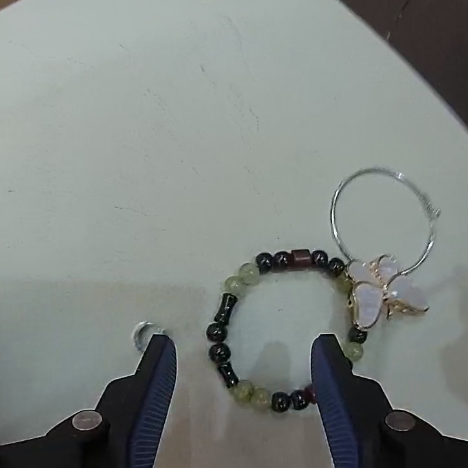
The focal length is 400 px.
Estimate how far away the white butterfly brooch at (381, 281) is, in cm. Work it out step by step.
Actual size ≈ 2.4 cm
Endpoints: (375, 259), (391, 315)
Size in pixels = √((391 - 375)² + (315 - 259)²) = 58 px
Depth = focal length · actual size / size in pixels = 400 · 2.4 / 58 = 16.6 cm
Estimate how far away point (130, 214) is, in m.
0.158
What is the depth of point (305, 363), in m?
0.147
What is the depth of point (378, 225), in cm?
16.8
